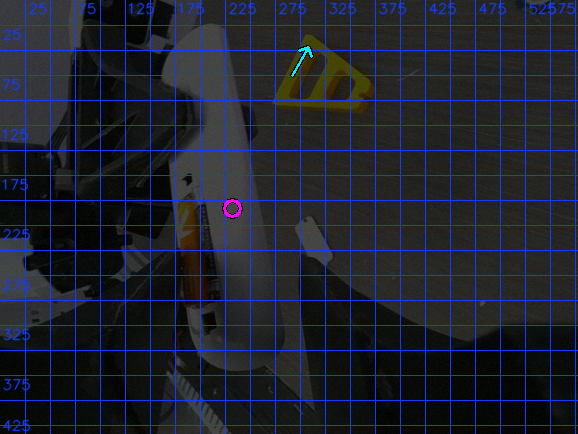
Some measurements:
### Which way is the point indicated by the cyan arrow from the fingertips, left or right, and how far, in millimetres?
right: 79 millimetres

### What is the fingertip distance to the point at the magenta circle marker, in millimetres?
~22 millimetres

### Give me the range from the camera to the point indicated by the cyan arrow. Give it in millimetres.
~487 millimetres

